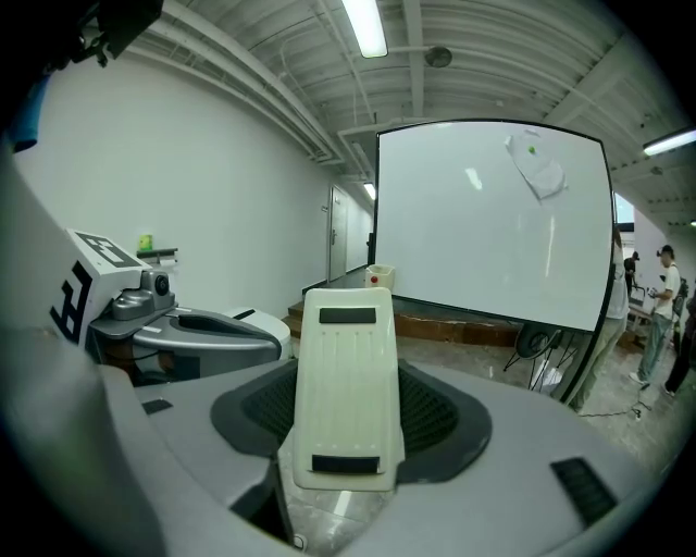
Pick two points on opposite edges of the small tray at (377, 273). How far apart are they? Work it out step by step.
Physical size ~ 13.5 cm
Edge pixels: (365, 275), (393, 278)
Size in pixels = sqrt((393 - 365)**2 + (278 - 275)**2) = 28 px
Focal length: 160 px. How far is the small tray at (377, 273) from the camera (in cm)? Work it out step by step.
Depth = focal length * physical size / size in pixels = 160 * 13.5 / 28 = 77.1 cm
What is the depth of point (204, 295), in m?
1.206
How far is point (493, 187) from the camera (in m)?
0.509
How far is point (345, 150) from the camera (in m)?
2.302
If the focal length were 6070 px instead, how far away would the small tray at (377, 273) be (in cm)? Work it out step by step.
Depth = focal length * physical size / size in pixels = 6070 * 13.5 / 28 = 2926.6 cm
